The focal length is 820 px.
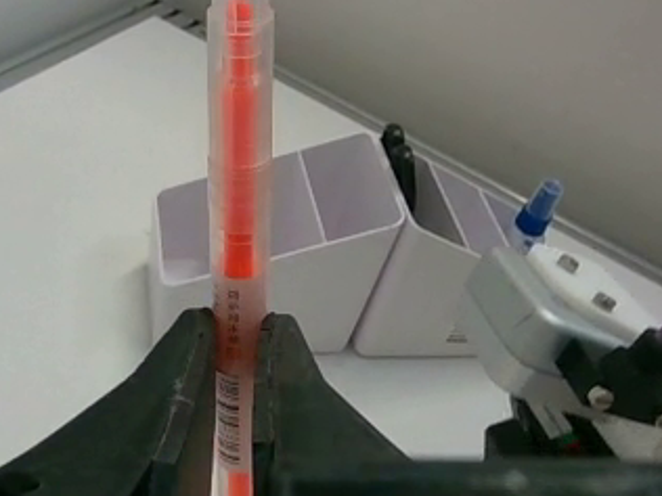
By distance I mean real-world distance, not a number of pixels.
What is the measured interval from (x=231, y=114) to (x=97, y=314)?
0.480 m

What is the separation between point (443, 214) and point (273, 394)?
47.9 centimetres

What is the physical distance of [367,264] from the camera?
52.9cm

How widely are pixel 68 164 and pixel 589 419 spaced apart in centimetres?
54.5

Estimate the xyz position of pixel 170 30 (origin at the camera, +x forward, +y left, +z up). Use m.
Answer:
(0.866, 0.172, 0.234)

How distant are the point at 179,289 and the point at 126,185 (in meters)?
0.191

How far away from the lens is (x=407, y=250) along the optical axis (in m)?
0.521

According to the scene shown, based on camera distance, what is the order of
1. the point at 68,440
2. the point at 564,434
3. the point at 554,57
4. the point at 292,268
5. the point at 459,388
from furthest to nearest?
the point at 554,57
the point at 459,388
the point at 292,268
the point at 564,434
the point at 68,440

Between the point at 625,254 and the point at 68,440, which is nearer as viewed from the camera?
the point at 68,440

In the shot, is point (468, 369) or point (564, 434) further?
point (468, 369)

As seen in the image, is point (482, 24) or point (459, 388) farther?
point (482, 24)

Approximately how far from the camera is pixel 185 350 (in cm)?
12.1

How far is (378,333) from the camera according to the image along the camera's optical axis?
58.2 centimetres

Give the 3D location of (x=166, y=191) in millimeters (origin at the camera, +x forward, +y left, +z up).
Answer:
(568, 116, 40)

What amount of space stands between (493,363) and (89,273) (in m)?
0.434

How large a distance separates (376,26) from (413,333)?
39.8 cm

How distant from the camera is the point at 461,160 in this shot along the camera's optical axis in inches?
35.18

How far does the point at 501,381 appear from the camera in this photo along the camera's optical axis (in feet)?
0.694

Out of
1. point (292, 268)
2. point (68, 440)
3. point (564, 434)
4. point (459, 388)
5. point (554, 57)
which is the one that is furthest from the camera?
point (554, 57)

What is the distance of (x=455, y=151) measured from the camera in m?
0.892

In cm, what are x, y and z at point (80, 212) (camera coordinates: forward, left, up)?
(63.4, 19.8, 2.8)

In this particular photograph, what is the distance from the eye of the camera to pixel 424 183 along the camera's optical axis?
1.949 ft

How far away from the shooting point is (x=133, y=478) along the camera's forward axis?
0.076m
